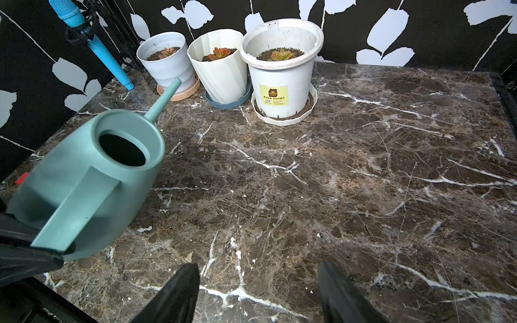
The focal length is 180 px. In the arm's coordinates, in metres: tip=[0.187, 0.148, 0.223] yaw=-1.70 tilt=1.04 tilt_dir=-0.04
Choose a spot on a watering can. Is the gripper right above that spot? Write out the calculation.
Watering can: pixel (79, 197)
Going straight down, the gripper lands at: (277, 284)
Error right in the image ~ -0.169 m
Error up in the image ~ 0.058 m
Image right, in the arm's axes = (cos(yaw), sin(yaw)) = (cos(-1.70), sin(-1.70)) = (-0.129, -0.992)
Image up, in the arm's axes = (-sin(yaw), cos(yaw)) = (0.992, -0.129)
Move = error right * image right + error up * image up = -0.169 * (-0.129, -0.992) + 0.058 * (0.992, -0.129) = (0.079, 0.160) m
Target = tip + move = (0.187, 0.148) + (0.079, 0.160) = (0.266, 0.308) m
Distance to move = sqrt(0.079**2 + 0.160**2) = 0.178 m
Lined up (within 0.02 m)? 0.178 >= 0.02, so no
